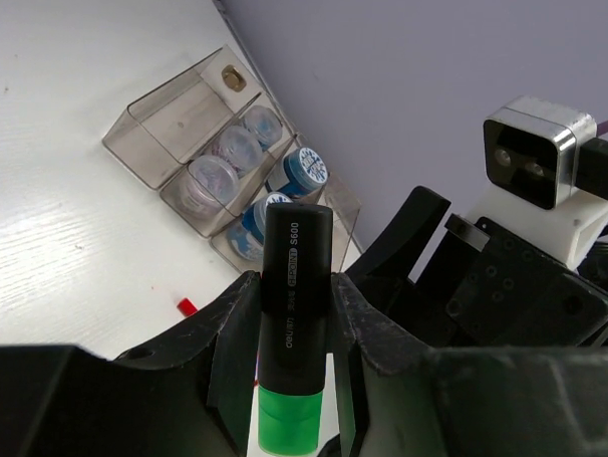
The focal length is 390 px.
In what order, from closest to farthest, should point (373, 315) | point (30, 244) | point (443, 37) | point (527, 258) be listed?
1. point (373, 315)
2. point (527, 258)
3. point (30, 244)
4. point (443, 37)

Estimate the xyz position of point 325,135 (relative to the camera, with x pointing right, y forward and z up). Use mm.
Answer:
(41, 741, 175)

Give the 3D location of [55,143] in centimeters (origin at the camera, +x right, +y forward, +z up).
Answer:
(-23.9, 38.1, 8.2)

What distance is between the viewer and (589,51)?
1.697 feet

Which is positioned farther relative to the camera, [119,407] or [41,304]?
[41,304]

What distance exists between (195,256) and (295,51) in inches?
18.25

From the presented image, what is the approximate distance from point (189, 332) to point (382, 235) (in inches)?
5.89

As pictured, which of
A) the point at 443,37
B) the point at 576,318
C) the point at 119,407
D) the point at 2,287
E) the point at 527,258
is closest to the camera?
the point at 119,407

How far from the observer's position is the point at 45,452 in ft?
0.10

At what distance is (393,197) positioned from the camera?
712 millimetres

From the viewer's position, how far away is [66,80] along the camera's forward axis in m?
0.42

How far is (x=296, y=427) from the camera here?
4.59 inches

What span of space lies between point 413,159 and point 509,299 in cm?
53.1

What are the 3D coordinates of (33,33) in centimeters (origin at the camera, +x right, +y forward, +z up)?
(-28.2, 41.4, 20.3)

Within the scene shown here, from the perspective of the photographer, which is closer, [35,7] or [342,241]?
[35,7]

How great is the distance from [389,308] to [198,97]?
1.502 feet

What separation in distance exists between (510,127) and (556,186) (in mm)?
33

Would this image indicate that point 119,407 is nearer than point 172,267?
Yes

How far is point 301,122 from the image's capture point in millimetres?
758

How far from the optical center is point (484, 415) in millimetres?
30

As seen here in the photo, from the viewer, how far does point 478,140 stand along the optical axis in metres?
0.62

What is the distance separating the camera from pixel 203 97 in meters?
0.57

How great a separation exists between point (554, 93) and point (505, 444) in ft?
2.16
